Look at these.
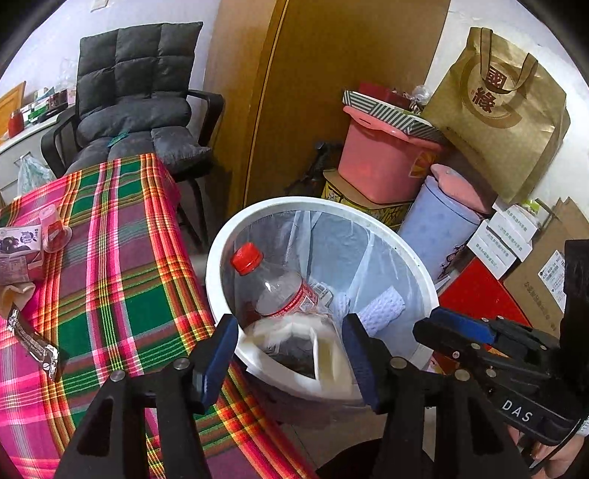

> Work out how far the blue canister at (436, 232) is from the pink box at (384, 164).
approx. 202 mm
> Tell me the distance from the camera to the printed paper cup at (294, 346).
approx. 158 mm
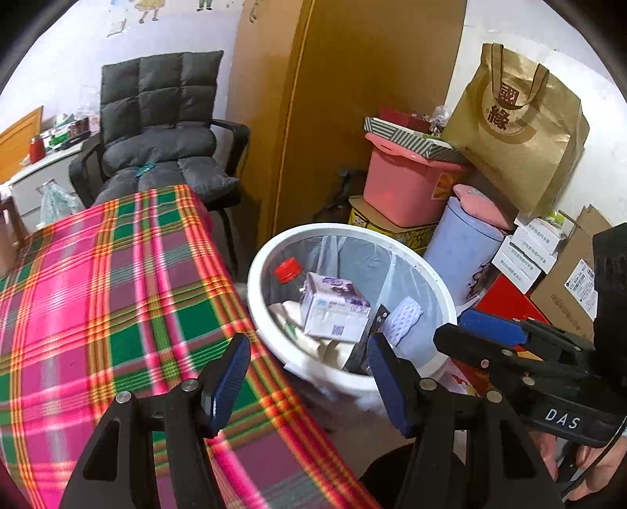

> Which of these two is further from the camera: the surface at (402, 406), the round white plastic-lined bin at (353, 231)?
the round white plastic-lined bin at (353, 231)
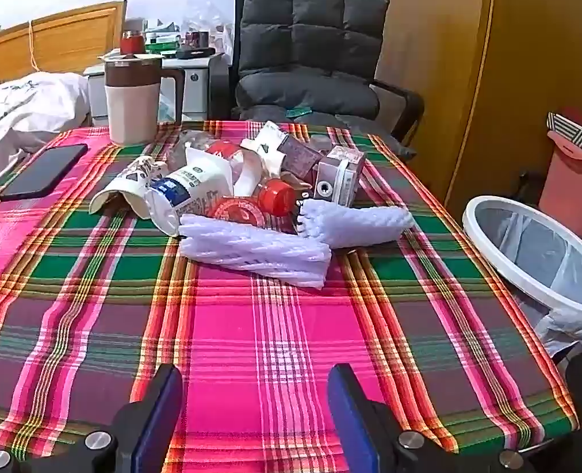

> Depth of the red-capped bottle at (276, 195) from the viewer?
approx. 294 mm
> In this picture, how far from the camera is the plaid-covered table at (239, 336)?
approx. 208 mm
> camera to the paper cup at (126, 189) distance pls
approx. 292 mm
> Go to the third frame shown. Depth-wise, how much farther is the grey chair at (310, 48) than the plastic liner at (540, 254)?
approx. 457 mm
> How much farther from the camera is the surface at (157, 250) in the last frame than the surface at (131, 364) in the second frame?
127 mm
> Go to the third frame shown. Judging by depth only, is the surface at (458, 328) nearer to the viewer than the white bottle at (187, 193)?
yes
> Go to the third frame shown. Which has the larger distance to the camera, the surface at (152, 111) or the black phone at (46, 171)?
the surface at (152, 111)
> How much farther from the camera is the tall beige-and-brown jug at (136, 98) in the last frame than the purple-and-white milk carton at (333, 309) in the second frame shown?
248 mm
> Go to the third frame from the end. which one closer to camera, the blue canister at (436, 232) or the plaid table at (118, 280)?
the plaid table
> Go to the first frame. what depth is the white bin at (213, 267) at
approx. 182 mm
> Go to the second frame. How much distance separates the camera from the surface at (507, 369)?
approx. 81 mm
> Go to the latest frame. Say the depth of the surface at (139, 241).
approx. 280 mm
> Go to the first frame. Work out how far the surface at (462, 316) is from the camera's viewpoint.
approx. 134 mm
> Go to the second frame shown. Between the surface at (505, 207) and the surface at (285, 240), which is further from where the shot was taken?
the surface at (505, 207)
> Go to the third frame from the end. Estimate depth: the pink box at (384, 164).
approx. 490 mm
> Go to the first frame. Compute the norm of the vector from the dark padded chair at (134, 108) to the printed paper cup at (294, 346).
approx. 796 mm
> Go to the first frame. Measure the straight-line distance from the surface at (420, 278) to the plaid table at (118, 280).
approx. 310 mm
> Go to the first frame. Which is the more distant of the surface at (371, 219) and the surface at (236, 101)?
the surface at (236, 101)
